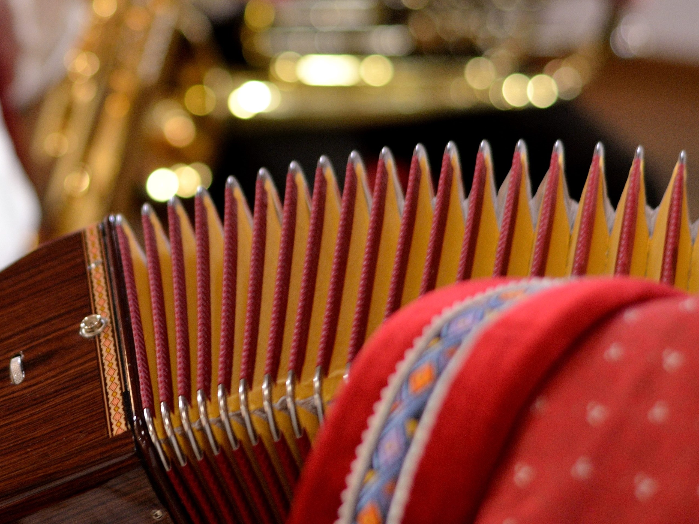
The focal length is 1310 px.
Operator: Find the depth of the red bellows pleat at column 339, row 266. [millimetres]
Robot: Around 914 millimetres.
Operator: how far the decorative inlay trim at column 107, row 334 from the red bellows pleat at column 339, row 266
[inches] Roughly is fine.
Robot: Around 7 inches.
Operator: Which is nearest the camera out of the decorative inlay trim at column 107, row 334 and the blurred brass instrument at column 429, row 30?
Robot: The decorative inlay trim.
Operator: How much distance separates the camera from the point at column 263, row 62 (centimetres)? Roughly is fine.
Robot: Around 190 centimetres.
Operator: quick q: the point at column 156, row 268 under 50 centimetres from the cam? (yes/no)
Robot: No.
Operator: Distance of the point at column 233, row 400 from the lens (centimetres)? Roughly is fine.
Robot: Around 89 centimetres.
